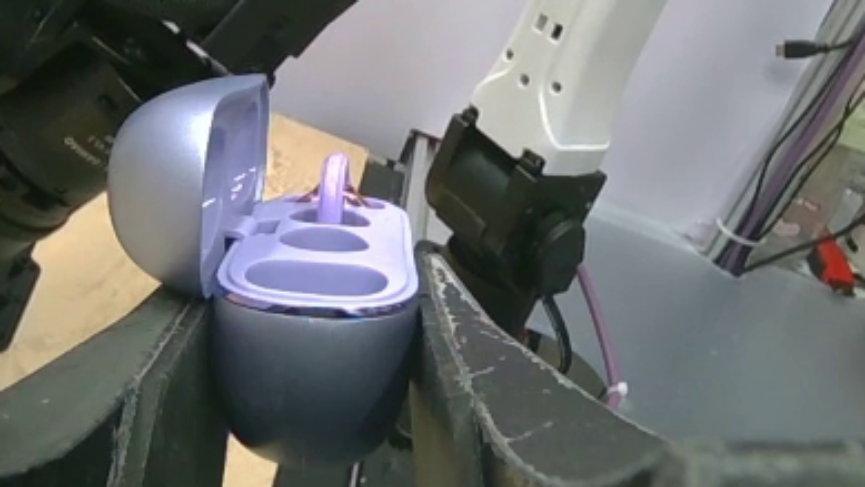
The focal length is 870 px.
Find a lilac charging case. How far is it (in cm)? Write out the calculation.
Position in the image: (307, 283)
Endpoints: (180, 89), (385, 435)
Apparent size = √((385 − 180)² + (435 − 89)²) = 402 px
Actual size ≈ 5.3 cm
Distance from the camera = focal length × actual size / apparent size = 870 × 5.3 / 402 = 11.5 cm
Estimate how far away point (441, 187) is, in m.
0.48
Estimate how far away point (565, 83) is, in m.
0.42
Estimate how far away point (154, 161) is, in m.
0.11
